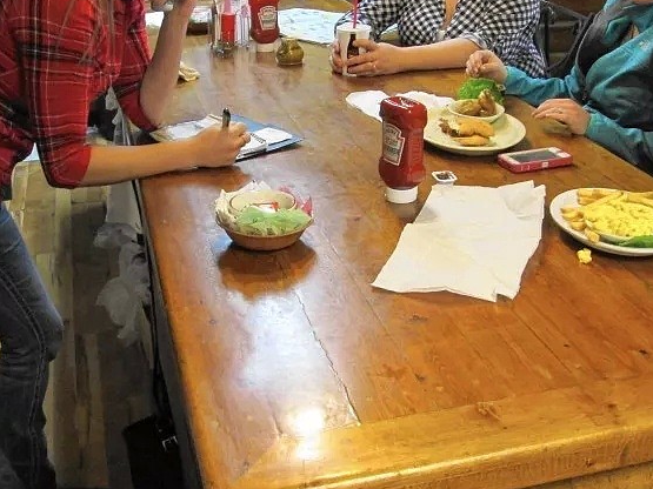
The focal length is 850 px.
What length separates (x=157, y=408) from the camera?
209 cm

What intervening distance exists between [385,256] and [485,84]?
83cm

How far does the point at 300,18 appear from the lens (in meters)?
2.95

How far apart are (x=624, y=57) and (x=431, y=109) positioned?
499 millimetres

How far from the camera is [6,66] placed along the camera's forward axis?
1302 mm

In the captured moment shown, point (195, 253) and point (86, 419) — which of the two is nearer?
point (195, 253)

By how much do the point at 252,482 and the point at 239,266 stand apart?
0.48 metres

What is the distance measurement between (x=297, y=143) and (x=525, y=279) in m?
0.68

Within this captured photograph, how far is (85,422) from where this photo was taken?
2295 millimetres

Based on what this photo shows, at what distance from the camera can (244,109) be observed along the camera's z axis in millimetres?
1999

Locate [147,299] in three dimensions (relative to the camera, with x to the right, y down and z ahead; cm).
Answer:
(-50, 15, 236)

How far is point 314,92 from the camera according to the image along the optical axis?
2158 mm

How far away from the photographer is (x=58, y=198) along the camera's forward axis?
12.2ft

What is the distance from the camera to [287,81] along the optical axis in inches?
88.4

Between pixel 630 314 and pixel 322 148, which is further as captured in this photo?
pixel 322 148

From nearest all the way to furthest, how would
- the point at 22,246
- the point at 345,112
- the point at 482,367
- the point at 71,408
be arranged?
the point at 482,367, the point at 22,246, the point at 345,112, the point at 71,408

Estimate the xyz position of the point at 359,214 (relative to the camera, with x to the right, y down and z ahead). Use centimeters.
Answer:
(6, -5, 147)

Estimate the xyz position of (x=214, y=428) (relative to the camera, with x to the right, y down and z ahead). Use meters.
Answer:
(-0.12, 0.20, 0.94)

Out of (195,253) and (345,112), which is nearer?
(195,253)

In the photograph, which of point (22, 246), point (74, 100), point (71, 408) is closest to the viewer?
point (74, 100)

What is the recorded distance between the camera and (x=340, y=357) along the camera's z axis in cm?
106

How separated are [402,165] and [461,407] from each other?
59 centimetres

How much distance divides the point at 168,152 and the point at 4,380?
588mm
